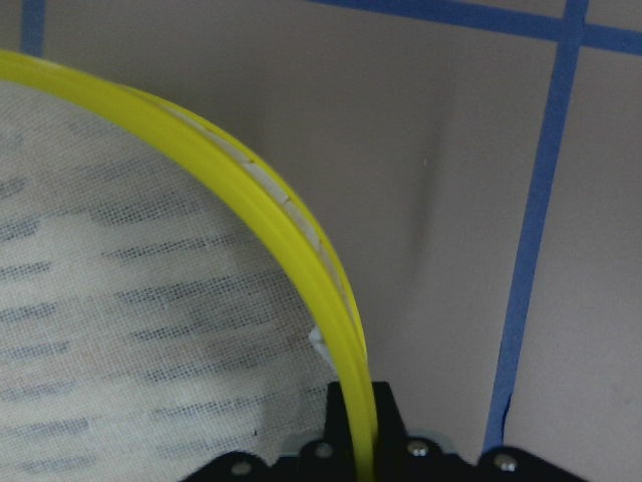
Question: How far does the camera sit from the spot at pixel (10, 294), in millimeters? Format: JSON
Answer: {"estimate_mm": 151}

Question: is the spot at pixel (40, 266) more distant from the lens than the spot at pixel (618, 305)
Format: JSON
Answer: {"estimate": false}

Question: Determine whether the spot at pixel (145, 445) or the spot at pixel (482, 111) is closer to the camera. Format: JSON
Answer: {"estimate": "spot at pixel (145, 445)"}

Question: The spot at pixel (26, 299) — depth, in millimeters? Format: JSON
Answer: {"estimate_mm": 151}

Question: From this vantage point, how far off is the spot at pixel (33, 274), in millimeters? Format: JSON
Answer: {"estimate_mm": 150}

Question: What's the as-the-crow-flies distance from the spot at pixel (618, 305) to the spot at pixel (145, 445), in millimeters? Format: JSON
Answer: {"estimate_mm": 213}

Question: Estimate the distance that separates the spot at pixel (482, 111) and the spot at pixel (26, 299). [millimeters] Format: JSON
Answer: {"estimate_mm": 193}

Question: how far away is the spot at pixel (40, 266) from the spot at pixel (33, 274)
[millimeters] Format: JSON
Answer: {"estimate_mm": 4}

